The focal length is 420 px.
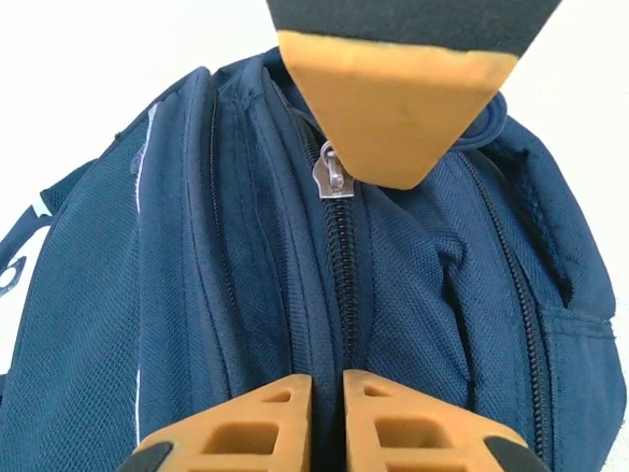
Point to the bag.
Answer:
(196,304)

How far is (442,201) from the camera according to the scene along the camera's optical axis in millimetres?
118

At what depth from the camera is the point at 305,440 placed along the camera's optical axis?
0.07 meters

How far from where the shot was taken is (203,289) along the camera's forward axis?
116 millimetres

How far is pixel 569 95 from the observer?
0.24 metres

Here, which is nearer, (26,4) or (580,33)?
(580,33)

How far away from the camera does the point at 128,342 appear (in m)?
0.14

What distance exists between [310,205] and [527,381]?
7.0cm

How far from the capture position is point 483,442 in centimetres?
6.1

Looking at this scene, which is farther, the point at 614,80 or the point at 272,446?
the point at 614,80

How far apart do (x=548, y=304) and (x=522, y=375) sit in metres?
0.03

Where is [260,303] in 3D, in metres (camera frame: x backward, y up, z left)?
(-0.116, -0.019, 0.015)

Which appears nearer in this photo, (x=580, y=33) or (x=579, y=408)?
(x=579, y=408)

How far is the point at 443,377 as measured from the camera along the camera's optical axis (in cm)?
9.9

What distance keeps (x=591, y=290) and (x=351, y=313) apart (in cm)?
7.7

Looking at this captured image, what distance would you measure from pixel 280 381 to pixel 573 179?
8.11 inches

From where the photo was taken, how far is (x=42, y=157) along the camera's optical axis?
512 mm

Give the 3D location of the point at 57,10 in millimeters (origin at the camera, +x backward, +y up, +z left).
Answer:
(-502, 270, 307)
